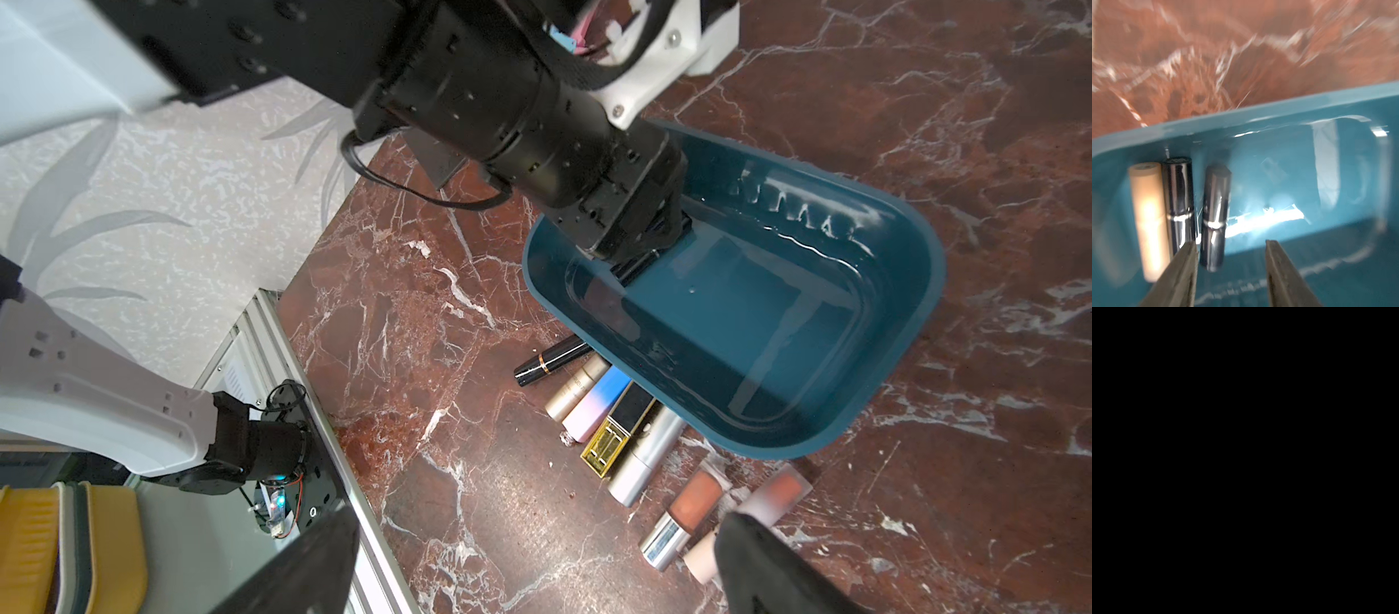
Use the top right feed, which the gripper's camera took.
Work out how far the spot at pixel (x=1171, y=216) is from the camera's viewpoint.
[1] 409 mm
[2] 181 mm
[3] 120 mm
[4] 272 mm
[3]
the depth at the box floor @ (x=1385, y=265)?
[1] 340 mm
[2] 84 mm
[3] 685 mm
[4] 168 mm
[4]
How far off is the spot at pixel (x=1118, y=112) from whoever took this picture?
[1] 66 mm
[2] 376 mm
[3] 118 mm
[4] 210 mm
[3]
is the camera less than 66 mm away from the spot at pixel (x=1324, y=192)
[1] No
[2] Yes
[1]
Can you tell if the spot at pixel (x=1272, y=185) is more than 400 mm away from the camera?
[1] No
[2] Yes
[1]
Give an estimate of the distance between the spot at pixel (x=1324, y=138) and the box floor @ (x=1385, y=265).
[1] 63 mm
[2] 124 mm
[3] 32 mm
[4] 245 mm
[2]
distance the spot at pixel (x=1171, y=216) and the spot at pixel (x=1397, y=168)
[1] 193 mm
[2] 90 mm
[1]
